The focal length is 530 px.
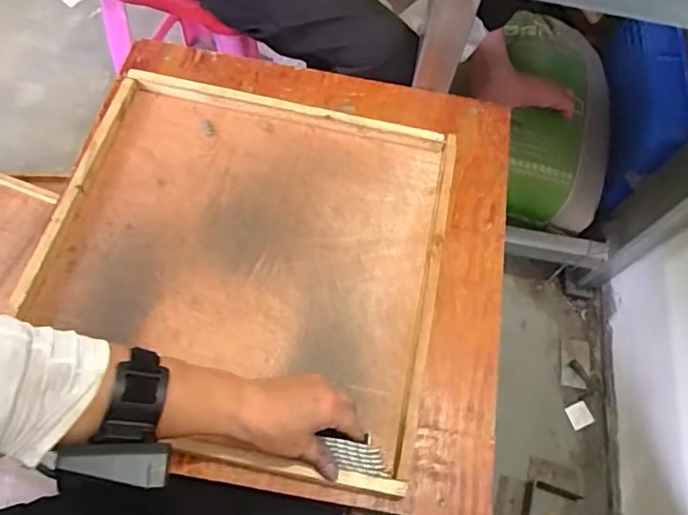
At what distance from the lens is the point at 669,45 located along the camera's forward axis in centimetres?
94.8

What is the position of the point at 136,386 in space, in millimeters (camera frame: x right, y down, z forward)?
(-142, 89, 370)

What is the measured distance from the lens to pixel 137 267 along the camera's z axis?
0.56 metres

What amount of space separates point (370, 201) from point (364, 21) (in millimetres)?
246

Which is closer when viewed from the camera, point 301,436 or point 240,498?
point 301,436

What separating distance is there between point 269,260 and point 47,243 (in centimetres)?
22.5

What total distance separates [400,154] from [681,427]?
64.6 centimetres

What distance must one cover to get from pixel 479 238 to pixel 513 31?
2.042 feet

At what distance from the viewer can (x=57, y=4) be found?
4.554ft

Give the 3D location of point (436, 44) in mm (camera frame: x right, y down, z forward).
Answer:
(110, -253, 623)

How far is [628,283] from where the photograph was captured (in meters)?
1.03

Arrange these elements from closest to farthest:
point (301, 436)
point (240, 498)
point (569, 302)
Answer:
point (301, 436) → point (240, 498) → point (569, 302)

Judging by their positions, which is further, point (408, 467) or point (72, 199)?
point (72, 199)

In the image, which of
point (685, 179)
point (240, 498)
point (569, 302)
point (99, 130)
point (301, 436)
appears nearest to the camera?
point (301, 436)

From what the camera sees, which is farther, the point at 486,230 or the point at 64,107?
the point at 64,107

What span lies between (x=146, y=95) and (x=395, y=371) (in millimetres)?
439

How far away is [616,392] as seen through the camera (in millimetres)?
997

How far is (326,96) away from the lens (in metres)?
0.68

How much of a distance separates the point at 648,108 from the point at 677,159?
16.5cm

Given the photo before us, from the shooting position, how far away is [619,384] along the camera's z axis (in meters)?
0.99

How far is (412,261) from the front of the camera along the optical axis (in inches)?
22.83

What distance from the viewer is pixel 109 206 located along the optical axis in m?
0.58

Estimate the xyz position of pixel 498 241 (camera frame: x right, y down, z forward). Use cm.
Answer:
(17.9, -1.8, 61.1)
